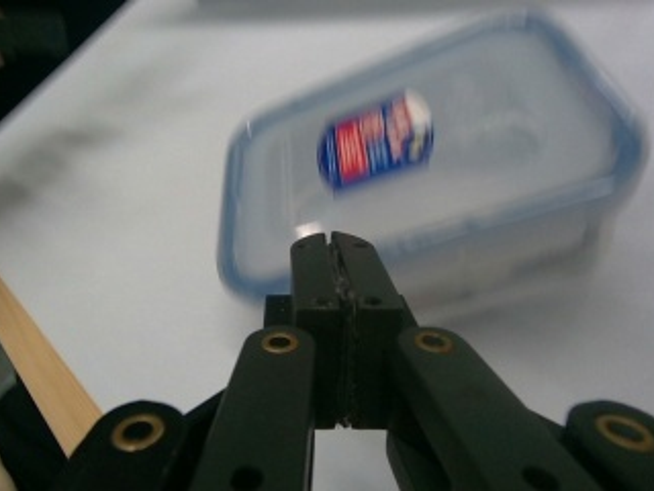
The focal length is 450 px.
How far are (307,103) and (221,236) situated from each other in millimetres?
67

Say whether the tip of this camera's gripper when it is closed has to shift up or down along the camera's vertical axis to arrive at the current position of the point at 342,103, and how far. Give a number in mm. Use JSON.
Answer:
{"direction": "up", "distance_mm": 60}

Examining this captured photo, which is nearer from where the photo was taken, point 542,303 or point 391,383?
point 391,383

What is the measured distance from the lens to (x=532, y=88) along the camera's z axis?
0.448 feet

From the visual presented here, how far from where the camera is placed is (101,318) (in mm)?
239

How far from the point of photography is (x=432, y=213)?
4.91 inches

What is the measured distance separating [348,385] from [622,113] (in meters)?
0.10

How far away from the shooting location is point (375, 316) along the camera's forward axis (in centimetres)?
7.2

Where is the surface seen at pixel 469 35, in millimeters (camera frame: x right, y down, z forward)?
(51, -76, 165)

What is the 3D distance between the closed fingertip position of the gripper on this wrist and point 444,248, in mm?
32

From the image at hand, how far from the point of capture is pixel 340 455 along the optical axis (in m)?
0.15

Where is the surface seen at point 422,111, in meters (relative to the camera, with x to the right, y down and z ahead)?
(0.031, -0.044, 0.148)

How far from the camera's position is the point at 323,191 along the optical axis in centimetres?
14.6

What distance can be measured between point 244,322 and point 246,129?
0.09 metres

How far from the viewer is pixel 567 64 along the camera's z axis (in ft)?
0.45

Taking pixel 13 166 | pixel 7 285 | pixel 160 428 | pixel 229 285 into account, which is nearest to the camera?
pixel 160 428

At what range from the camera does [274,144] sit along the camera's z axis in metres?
0.17

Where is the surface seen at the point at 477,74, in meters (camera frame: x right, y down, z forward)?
(0.049, -0.056, 0.150)

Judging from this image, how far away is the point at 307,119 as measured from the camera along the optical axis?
17.3cm

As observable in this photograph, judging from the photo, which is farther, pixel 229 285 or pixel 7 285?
pixel 7 285

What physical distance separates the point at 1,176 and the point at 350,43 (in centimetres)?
36.2

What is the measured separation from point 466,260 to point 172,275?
166mm

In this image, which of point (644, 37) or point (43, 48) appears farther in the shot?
point (43, 48)

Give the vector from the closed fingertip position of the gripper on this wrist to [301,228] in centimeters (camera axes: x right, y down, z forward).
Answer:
(-0.8, -1.2, 2.8)

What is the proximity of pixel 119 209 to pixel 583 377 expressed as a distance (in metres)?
0.27

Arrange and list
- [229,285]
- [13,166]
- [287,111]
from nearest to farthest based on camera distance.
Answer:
[229,285]
[287,111]
[13,166]

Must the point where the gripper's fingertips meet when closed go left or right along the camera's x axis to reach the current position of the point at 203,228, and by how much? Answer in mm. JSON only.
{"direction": "left", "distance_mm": 70}
